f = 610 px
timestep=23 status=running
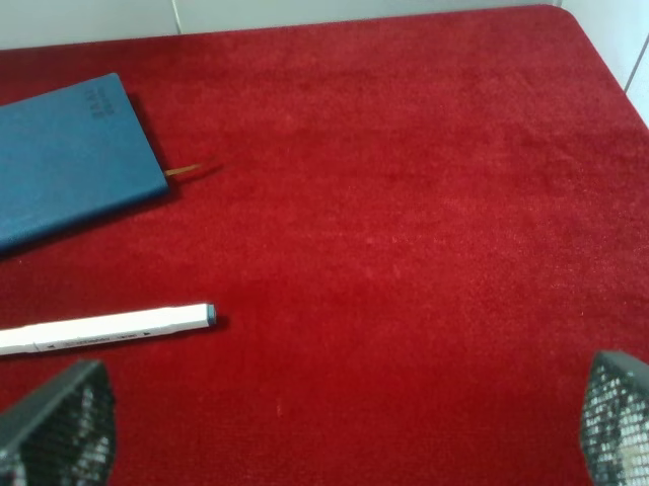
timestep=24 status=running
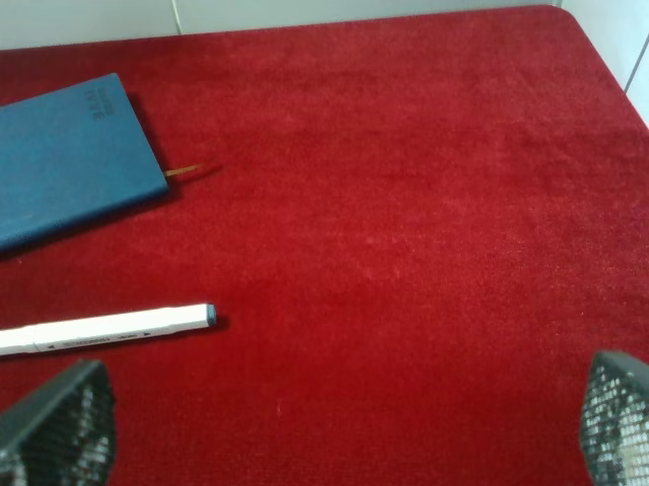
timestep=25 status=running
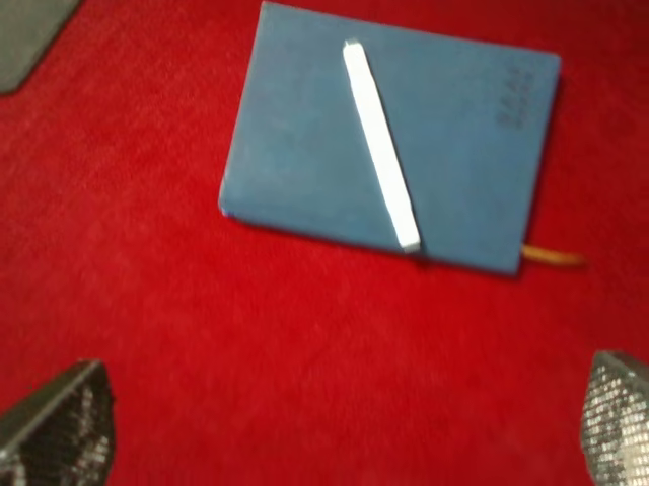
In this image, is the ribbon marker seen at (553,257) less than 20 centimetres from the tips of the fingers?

no

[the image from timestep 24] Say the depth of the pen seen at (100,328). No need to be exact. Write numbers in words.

forty centimetres

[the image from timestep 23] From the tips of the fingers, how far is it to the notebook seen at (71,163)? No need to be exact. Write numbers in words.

forty-five centimetres

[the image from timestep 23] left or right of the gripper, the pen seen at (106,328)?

left

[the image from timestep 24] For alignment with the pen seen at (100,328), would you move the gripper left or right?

left

